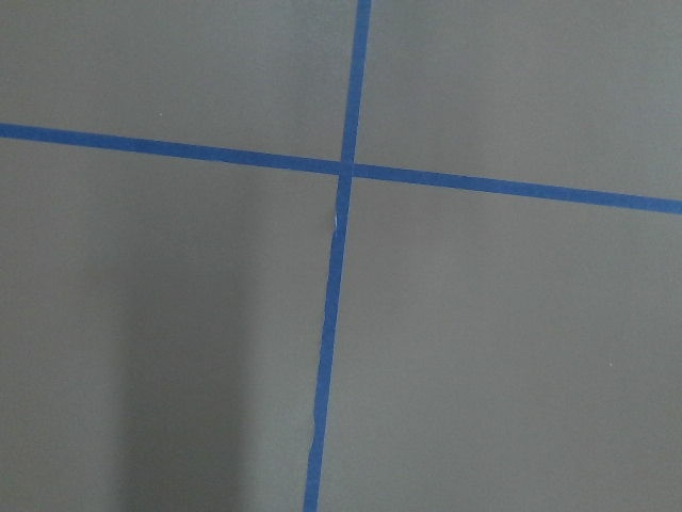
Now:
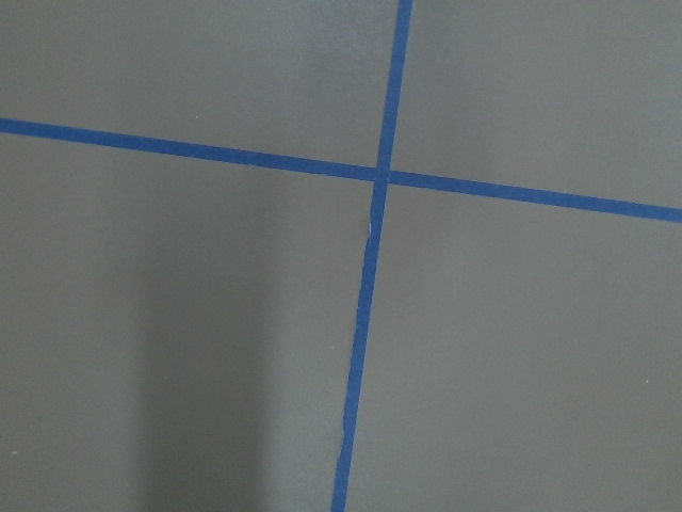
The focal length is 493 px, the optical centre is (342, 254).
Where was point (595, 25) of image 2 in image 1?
[550, 18]
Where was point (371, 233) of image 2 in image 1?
[337, 225]
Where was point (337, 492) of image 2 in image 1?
[310, 483]
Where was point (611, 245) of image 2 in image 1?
[571, 232]
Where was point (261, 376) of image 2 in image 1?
[232, 369]
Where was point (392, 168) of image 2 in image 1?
[356, 161]
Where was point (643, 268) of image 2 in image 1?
[603, 253]
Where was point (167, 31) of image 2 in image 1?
[131, 31]
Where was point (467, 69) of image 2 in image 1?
[427, 64]
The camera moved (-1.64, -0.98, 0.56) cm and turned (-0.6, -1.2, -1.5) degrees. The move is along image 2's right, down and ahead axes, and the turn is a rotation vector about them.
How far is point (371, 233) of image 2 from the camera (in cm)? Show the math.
In image 1: (337, 225)
Lens distortion: small
Without the rotation = (337, 225) rotated by (0.6, 1.2, 1.5) degrees = (348, 220)
Parallax in x = 348 - 371 = -23 px
Pixels from centre = 348 - 342 = 6 px
Depth = (focal length * move right - pixels from centre * move ahead) / parallax = (493 * (-1.64) - 6 * 0.56) / (-23) = (-808.52 - 3.36) / (-23) = -811.88 / (-23) = 35.3 cm
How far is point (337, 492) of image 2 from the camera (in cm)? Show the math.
In image 1: (310, 483)
Lens distortion: small
Without the rotation = (310, 483) rotated by (0.6, 1.2, 1.5) degrees = (315, 476)
Parallax in x = 315 - 337 = -22 px
Pixels from centre = 315 - 342 = -27 px
Depth = (focal length * move right - pixels from centre * move ahead) / parallax = (493 * (-1.64) - (-27) * 0.56) / (-22) = (-808.52 - (-15.12)) / (-22) = -793.4 / (-22) = 36.1 cm
